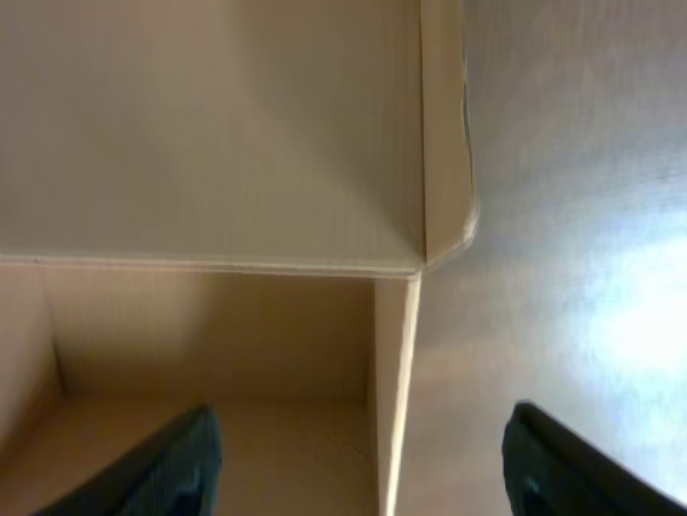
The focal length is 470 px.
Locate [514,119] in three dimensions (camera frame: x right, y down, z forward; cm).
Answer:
(8.5, -6.9, 22.6)

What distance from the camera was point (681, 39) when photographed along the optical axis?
21.1 centimetres

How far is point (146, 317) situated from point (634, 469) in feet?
1.15

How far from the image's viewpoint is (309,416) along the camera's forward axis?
281 millimetres

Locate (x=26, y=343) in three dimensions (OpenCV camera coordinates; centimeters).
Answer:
(-16.5, 4.5, 25.0)

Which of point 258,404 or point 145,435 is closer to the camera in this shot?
point 145,435

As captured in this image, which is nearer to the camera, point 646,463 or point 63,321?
point 63,321

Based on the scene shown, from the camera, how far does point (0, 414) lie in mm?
234

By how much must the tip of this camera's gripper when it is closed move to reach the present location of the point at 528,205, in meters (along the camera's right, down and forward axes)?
(0.095, -0.062, 0.149)

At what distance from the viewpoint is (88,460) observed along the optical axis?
0.810 feet

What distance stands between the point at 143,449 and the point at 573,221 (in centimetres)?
24.0

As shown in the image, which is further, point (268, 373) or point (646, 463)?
point (646, 463)

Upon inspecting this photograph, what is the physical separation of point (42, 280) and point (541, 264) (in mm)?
275

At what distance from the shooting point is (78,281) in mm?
260

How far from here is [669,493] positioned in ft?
1.10

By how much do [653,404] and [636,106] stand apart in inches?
7.97

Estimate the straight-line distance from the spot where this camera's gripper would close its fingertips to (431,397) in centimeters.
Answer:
21.5

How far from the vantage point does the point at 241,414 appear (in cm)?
28.0

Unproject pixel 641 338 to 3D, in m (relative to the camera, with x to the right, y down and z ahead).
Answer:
(0.188, 0.051, 0.280)

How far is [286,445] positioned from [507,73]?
0.23 metres

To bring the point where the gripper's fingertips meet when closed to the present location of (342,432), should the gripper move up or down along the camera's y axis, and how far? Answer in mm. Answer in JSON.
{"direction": "down", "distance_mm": 68}

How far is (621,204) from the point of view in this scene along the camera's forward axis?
24.4cm

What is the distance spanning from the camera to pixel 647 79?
0.22 meters

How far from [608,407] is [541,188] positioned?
168 millimetres

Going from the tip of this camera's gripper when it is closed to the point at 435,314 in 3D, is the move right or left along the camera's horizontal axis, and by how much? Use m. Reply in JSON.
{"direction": "right", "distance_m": 0.050}
